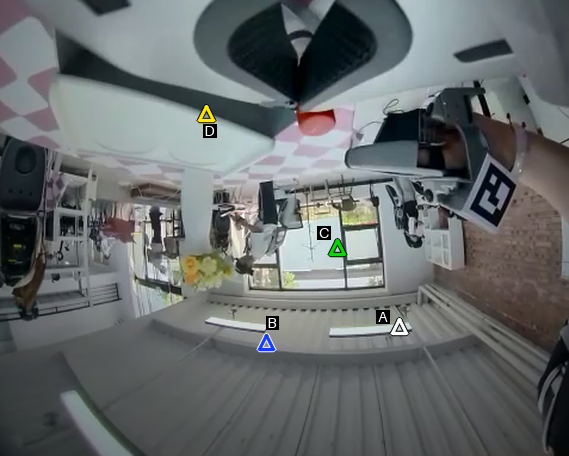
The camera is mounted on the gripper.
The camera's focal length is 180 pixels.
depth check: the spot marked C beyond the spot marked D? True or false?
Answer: True.
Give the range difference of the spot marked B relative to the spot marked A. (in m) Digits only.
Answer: 0.73
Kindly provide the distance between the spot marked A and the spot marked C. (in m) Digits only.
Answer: 2.36
